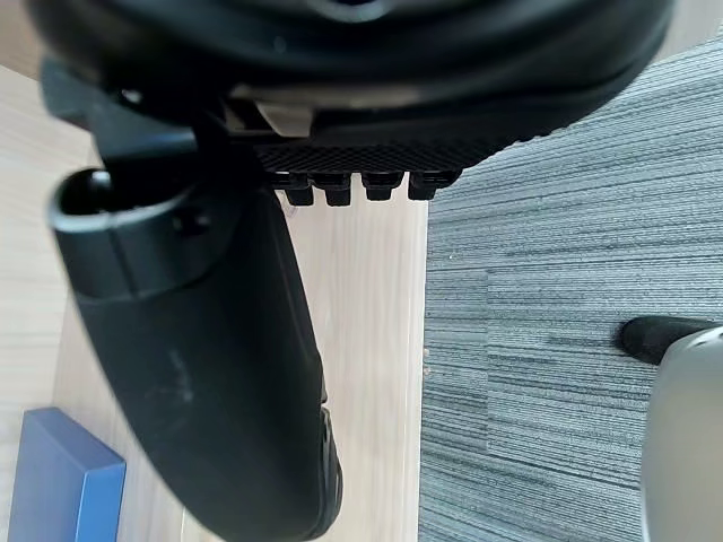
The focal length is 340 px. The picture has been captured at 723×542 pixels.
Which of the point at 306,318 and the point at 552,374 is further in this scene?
the point at 552,374

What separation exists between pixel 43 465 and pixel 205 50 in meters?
0.543

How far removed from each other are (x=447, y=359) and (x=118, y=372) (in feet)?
2.142

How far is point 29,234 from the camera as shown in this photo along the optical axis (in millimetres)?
463

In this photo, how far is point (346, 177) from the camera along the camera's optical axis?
0.366ft

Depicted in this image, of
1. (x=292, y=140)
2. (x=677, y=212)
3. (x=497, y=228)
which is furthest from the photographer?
(x=497, y=228)

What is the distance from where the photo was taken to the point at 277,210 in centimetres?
6.2

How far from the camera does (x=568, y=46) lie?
4.4 cm

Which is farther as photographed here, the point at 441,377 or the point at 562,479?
the point at 441,377

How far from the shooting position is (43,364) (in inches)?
18.43

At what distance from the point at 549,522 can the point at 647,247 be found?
0.448 m

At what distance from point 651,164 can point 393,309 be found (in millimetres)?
478

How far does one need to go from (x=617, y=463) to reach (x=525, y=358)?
0.185 m

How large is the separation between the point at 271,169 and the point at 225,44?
0.112 ft

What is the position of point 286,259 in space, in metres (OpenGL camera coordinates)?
(-0.015, 0.003, -0.064)

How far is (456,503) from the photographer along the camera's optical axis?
0.611 meters

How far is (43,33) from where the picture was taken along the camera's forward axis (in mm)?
42

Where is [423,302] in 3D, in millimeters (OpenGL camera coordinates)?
(111, -55, -680)

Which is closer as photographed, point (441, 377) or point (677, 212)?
point (677, 212)

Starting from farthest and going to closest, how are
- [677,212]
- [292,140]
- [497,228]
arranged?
[497,228] → [677,212] → [292,140]

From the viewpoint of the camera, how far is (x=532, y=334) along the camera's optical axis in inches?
22.98

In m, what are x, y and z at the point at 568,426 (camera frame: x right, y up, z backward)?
(0.315, -0.237, -0.537)

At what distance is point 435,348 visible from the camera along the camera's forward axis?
673mm
